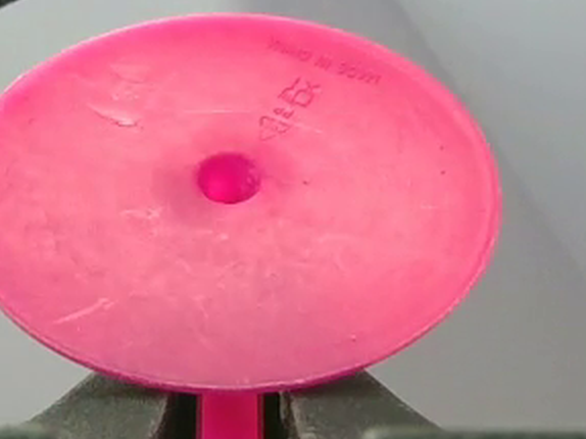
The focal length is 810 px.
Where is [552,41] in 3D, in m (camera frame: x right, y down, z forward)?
(0.232, -0.160, 0.732)

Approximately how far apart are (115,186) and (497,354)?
73.1 cm

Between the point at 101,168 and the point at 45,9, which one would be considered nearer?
the point at 101,168

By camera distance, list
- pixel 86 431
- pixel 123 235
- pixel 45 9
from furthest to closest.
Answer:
pixel 45 9 → pixel 123 235 → pixel 86 431

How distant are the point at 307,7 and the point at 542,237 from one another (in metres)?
0.339

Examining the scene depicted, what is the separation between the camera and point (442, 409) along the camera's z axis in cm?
75.7

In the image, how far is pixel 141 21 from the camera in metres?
0.757

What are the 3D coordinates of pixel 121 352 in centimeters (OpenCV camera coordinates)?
(-2.0, 1.6, 9.3)

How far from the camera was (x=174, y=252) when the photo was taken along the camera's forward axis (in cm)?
10.4

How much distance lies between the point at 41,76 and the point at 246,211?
1.59 inches

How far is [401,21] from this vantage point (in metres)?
0.845

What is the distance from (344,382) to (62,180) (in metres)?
0.048

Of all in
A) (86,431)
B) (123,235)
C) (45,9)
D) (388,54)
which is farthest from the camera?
(45,9)

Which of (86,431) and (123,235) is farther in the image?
(123,235)

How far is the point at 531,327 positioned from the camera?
815 millimetres

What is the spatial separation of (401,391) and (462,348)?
0.260ft

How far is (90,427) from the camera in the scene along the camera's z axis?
7.8cm

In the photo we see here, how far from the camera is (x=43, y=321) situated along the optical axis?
9.5 centimetres

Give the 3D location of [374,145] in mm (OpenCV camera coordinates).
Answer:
(12, -11, 117)

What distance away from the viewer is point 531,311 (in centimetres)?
82.0

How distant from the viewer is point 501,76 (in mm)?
798

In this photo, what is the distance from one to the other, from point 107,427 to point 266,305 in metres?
0.028

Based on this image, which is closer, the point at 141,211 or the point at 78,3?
the point at 141,211
